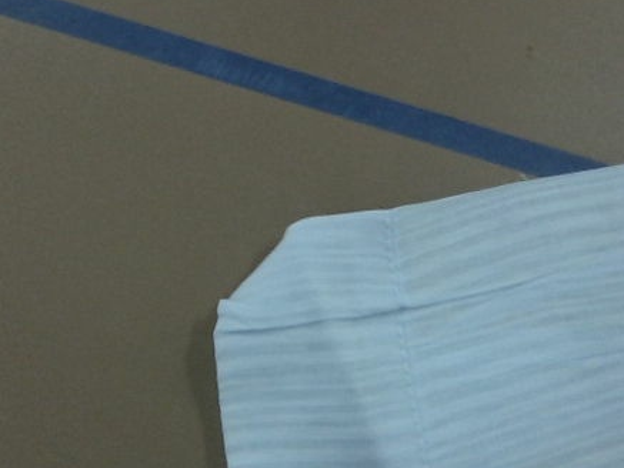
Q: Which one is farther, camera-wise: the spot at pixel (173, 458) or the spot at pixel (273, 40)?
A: spot at pixel (273, 40)
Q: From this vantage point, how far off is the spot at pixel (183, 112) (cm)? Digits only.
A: 18.1
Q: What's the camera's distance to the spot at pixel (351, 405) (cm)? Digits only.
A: 16.2
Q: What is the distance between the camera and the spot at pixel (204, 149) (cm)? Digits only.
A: 17.9
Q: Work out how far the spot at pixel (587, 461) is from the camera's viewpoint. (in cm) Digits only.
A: 16.5
